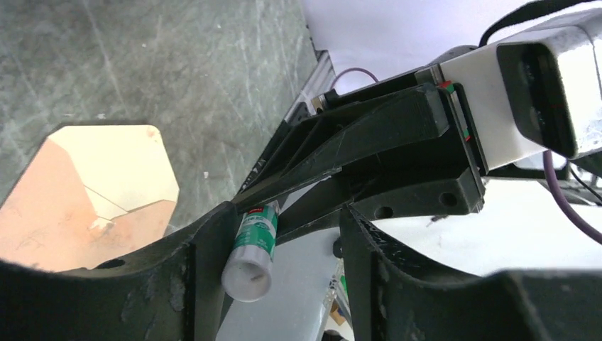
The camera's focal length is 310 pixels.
1. How far is the spot at pixel (360, 278) from where the picture was taken?
The depth is 95 millimeters.
2. The spot at pixel (161, 179) or the spot at pixel (347, 216): which one is nearer the camera?
Looks like the spot at pixel (347, 216).
3. If I'm looking through this camera, how far away is the spot at pixel (346, 89)?
Around 852 millimeters.
4. Work out which of the spot at pixel (479, 118) and the spot at pixel (429, 225) is closer to the camera.
Pretty sure it's the spot at pixel (479, 118).
5. Work out how far the spot at pixel (370, 166) is from the camera's viewpoint.
Roughly 177 millimeters.
6. How far off is the spot at pixel (360, 278) from the spot at pixel (346, 89)?
About 808 millimeters.
7. Based on this photo, what's the distance between the spot at pixel (370, 166) and the spot at pixel (479, 118)?
Around 60 millimeters, point to point.
